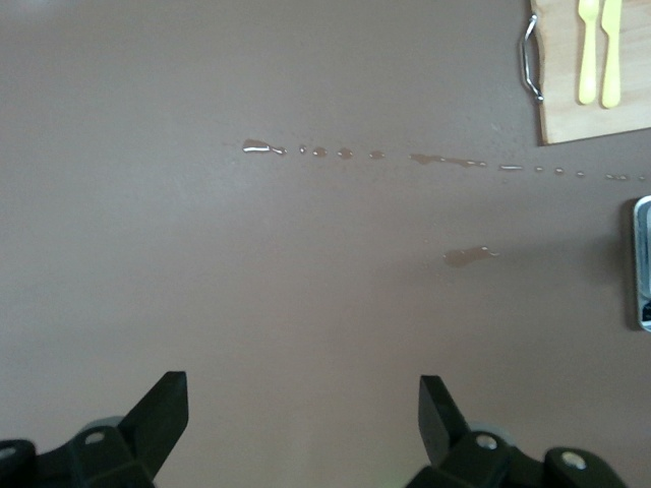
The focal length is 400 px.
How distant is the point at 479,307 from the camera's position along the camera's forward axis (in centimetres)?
60.6

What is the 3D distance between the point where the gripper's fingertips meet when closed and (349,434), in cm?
54.4

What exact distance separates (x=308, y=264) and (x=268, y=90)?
0.855ft

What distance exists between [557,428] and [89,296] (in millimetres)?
783

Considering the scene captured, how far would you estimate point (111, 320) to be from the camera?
2.067 feet

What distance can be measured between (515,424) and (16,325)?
0.83 m

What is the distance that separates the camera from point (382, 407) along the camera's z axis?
2.093 ft

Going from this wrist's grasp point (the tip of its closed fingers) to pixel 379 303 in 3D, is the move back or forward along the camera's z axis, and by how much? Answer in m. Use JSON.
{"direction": "forward", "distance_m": 0.447}

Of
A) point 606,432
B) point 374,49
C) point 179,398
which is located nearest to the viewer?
point 179,398

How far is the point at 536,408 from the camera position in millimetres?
628

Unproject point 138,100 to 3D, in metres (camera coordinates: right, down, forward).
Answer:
(-0.278, -0.217, 0.573)

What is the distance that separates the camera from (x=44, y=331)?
0.64 metres

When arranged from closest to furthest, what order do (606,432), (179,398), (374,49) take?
(179,398)
(374,49)
(606,432)

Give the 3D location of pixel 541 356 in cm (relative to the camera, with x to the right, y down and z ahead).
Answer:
(33.4, 17.0, 61.4)

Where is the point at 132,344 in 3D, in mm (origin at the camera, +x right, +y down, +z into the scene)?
(-318, 155, 635)

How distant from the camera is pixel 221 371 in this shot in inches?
25.11

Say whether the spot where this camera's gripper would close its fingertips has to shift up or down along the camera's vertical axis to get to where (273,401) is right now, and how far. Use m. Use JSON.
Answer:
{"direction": "down", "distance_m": 0.188}

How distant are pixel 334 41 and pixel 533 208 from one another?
0.38 metres

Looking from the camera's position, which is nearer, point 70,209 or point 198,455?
point 70,209

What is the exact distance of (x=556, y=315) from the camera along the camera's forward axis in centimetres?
60.3

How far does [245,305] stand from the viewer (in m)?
0.62

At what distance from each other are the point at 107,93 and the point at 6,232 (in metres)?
0.27

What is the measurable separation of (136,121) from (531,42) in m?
0.57

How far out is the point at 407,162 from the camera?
1.883ft

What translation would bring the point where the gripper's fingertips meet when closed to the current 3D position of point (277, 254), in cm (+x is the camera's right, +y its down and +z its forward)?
(-6.8, -5.3, 44.0)

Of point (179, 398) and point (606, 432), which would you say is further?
point (606, 432)

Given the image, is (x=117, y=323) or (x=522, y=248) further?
(x=117, y=323)
